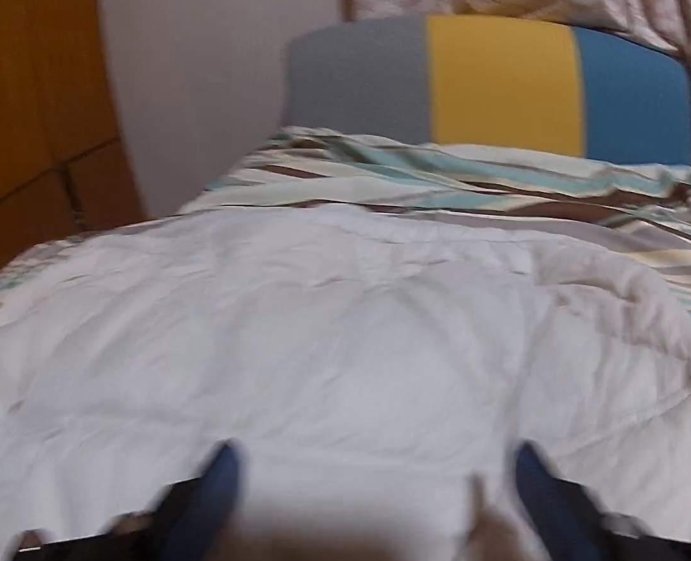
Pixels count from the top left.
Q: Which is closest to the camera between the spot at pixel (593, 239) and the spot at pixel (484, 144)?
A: The spot at pixel (593, 239), by the look of it.
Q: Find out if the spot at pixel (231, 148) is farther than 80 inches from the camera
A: no
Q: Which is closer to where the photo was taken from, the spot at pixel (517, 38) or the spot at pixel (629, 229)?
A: Pretty sure it's the spot at pixel (629, 229).
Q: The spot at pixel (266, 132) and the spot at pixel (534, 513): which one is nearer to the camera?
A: That's the spot at pixel (534, 513).
